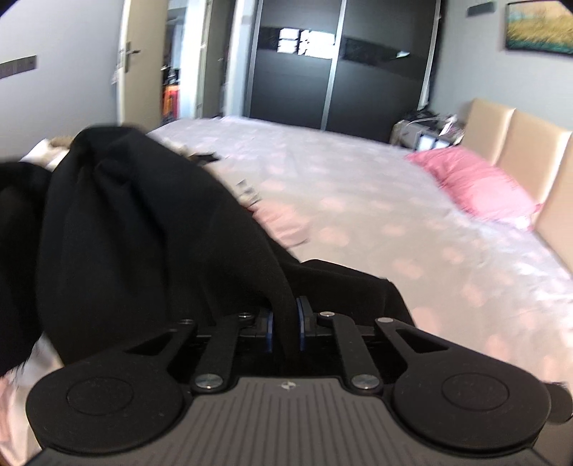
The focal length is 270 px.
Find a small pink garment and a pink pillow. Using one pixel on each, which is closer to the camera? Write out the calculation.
Small pink garment: at (287, 227), depth ≈ 50.9 cm
Pink pillow: at (482, 190), depth ≈ 83.3 cm
Comparison: 50.9 < 83.3
Answer: small pink garment
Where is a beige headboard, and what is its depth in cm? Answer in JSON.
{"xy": [488, 120], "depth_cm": 115.2}
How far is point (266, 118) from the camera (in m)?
2.235
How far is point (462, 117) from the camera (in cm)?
155.6
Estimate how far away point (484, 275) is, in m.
0.530
